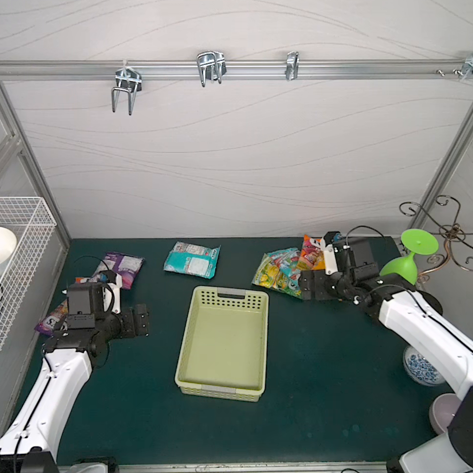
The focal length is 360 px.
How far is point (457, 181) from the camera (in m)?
1.044
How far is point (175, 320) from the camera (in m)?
0.937
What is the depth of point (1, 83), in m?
0.860
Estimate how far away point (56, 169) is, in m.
1.052
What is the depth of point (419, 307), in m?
0.563
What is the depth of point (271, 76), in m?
0.816
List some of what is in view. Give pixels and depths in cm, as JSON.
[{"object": "teal mint candy bag", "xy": [201, 261], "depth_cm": 115.6}, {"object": "metal double hook", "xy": [127, 79], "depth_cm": 80.5}, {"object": "small metal hook", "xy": [292, 66], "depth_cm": 81.0}, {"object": "metal glass holder stand", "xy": [455, 235], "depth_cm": 81.7}, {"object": "metal hook", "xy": [211, 64], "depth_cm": 78.4}, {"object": "aluminium top rail", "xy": [450, 68], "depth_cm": 82.2}]
